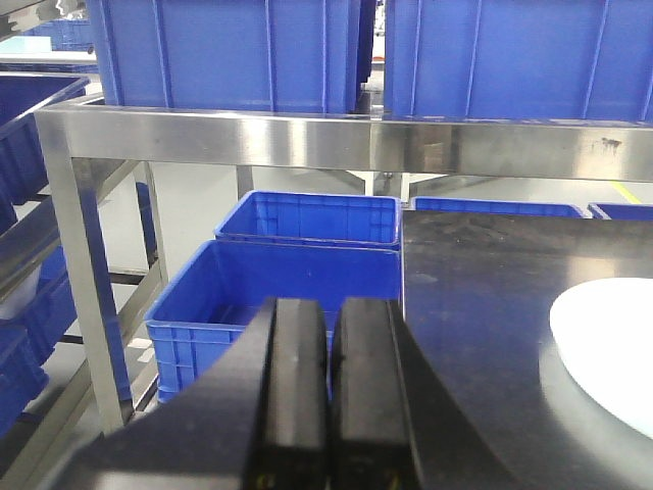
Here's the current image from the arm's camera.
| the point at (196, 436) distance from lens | 6.5 cm |
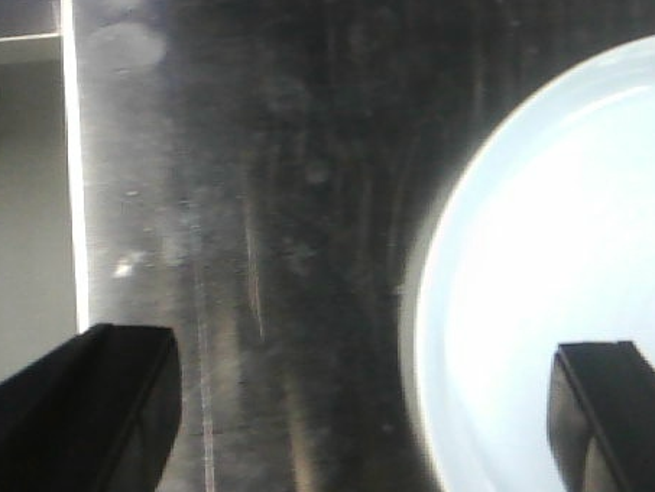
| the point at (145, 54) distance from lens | 21.4 cm |
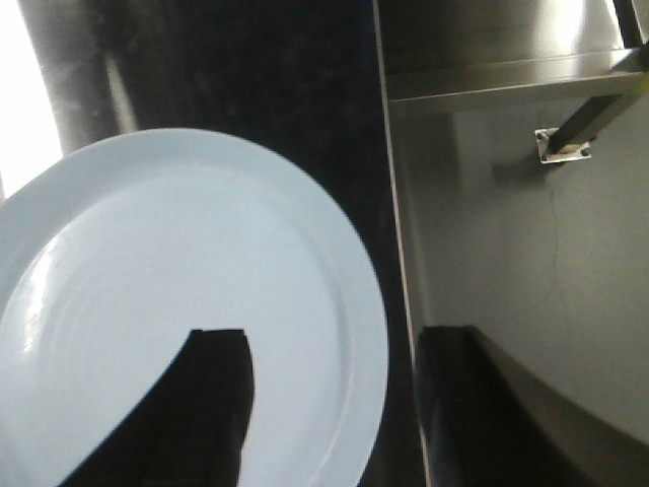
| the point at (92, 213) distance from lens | 23.2 cm |
